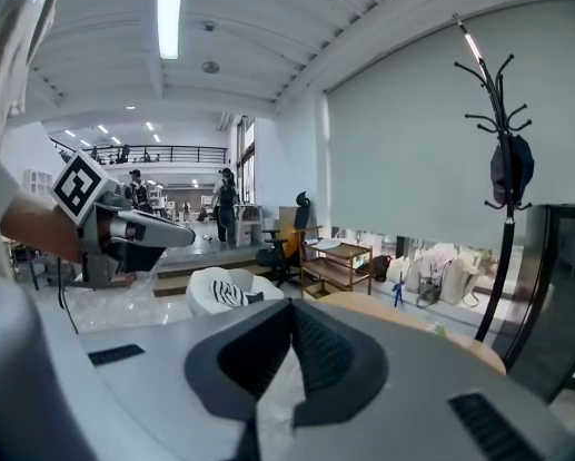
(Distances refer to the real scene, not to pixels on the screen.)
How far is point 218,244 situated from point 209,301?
240.3 centimetres

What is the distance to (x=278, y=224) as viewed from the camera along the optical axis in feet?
10.018

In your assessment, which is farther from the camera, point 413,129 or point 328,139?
point 328,139

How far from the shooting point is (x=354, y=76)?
4.721ft

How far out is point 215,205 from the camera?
10.899ft

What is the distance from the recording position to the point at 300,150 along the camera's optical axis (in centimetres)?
223.1

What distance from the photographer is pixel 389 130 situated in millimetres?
1260

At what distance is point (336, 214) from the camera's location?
80.44 inches

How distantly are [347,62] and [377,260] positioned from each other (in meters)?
2.187

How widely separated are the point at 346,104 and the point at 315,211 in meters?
1.410

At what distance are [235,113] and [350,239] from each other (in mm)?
2945

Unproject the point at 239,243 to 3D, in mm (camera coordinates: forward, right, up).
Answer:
(3155, -912, -251)

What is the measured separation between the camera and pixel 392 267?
1259 millimetres

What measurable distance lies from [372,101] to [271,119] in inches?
82.24

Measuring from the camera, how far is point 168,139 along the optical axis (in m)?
5.585

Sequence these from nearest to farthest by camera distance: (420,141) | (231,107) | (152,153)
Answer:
1. (420,141)
2. (231,107)
3. (152,153)

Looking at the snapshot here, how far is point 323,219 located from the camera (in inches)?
82.60

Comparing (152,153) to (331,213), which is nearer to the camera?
(331,213)

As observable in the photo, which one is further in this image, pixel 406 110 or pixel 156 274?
pixel 156 274

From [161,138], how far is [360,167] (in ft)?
25.499

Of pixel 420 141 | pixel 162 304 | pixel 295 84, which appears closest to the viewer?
pixel 420 141

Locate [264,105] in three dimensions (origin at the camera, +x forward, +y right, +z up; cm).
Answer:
(261.3, -46.0, 230.9)

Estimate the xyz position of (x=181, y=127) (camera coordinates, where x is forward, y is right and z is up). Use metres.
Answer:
(5.534, -4.417, 4.125)
